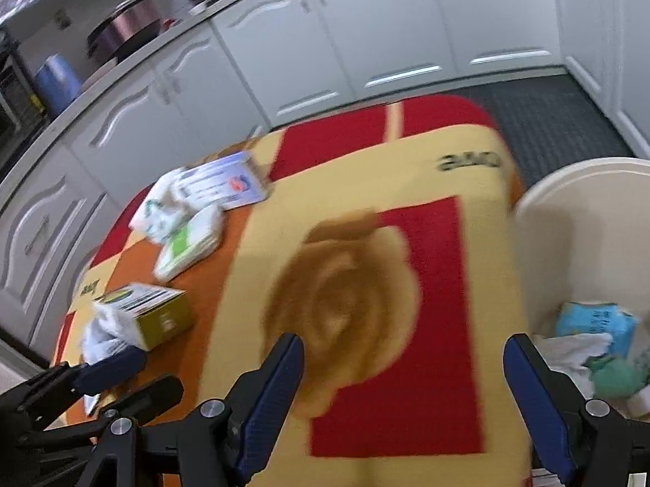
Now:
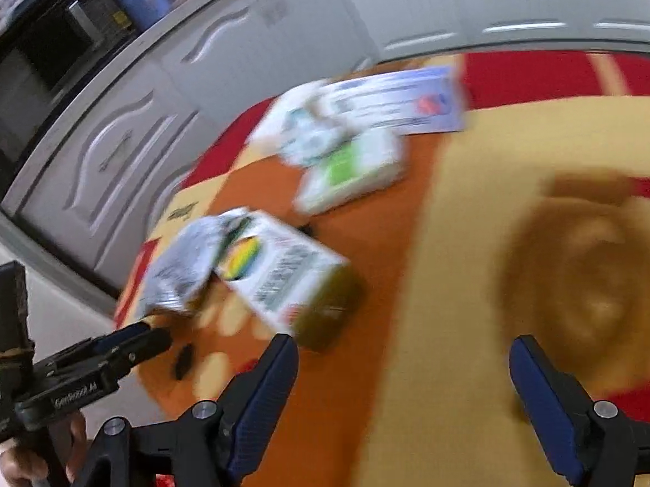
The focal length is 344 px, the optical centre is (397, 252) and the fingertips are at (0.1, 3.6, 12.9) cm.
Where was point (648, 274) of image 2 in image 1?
[377, 291]
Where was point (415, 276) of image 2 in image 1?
[219, 318]
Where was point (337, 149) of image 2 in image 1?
[180, 227]
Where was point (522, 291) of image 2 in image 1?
[279, 321]
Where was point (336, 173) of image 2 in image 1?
[177, 247]
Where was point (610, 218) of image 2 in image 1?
[355, 250]
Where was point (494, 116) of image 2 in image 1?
[290, 183]
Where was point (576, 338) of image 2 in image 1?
[315, 351]
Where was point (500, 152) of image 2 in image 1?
[287, 212]
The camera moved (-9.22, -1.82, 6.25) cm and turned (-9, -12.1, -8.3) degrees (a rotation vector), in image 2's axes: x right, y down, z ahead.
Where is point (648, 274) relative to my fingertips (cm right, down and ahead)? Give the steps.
In image 1: (377, 291)
Lens distortion: too large to triangulate
Depth by eye ≈ 13.4 cm
Right of the camera ≈ 12.2 cm
Down from the camera ≈ 1.1 cm
From the fingertips = (right, down, depth) − fingertips = (12.2, 1.1, 13.4) − (0.1, 3.6, 12.9) = (12.1, -2.5, 0.5) cm
Would the fingertips close on that exact spot? no
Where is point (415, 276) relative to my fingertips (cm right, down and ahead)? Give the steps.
In image 1: (219, 318)
Lens distortion: too large to triangulate
Depth by eye ≈ 18.7 cm
Right of the camera = (x − centre x) × depth ÷ focal length = (415 − 397) × 18.7 ÷ 344 = 1.0 cm
Down from the camera = (y − centre y) × depth ÷ focal length = (276 − 252) × 18.7 ÷ 344 = 1.3 cm
From the fingertips = (right, down, depth) − fingertips = (1.0, 1.3, 18.7) − (0.1, 3.6, 12.9) = (0.9, -2.3, 5.8) cm
Would the fingertips close on that exact spot? no
